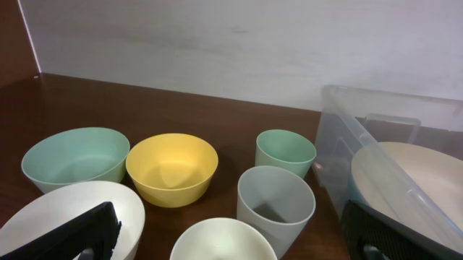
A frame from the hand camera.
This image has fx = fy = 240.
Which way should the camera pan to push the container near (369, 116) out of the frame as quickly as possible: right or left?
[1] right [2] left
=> 2
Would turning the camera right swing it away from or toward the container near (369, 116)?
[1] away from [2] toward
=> 2
